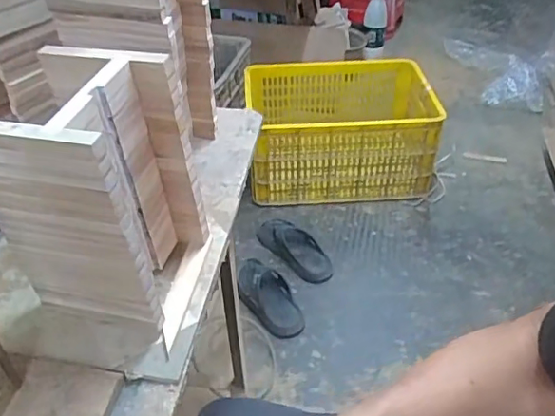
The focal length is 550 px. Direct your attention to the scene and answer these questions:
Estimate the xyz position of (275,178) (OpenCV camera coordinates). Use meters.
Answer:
(-0.007, -0.093, 1.717)

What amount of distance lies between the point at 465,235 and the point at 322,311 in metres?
0.51

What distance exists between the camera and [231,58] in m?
2.00

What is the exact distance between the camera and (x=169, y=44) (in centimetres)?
68.8

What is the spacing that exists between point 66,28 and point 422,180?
1295 mm

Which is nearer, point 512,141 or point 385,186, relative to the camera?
point 385,186

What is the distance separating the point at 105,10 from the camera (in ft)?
2.21

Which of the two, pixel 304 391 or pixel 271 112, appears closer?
pixel 304 391

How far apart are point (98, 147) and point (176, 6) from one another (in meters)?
0.41

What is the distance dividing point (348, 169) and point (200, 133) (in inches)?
34.20

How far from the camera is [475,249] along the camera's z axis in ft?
5.29

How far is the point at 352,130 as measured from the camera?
1610mm

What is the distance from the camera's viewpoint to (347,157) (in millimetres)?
1685

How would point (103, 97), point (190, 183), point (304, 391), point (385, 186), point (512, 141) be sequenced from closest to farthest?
point (103, 97), point (190, 183), point (304, 391), point (385, 186), point (512, 141)

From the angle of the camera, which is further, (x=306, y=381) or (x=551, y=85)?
(x=551, y=85)

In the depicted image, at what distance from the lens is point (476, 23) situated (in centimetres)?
257.5

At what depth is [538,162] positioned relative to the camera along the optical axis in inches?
73.23

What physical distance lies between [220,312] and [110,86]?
2.824ft

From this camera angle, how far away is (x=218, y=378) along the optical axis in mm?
1176

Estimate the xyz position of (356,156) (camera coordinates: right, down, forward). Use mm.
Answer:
(241, -157, 1681)

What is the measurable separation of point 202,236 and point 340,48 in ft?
5.38

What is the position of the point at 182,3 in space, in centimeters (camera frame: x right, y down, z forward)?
(-13.6, -29.5, 79.7)

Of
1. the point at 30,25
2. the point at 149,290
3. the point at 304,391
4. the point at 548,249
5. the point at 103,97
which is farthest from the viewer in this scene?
the point at 548,249
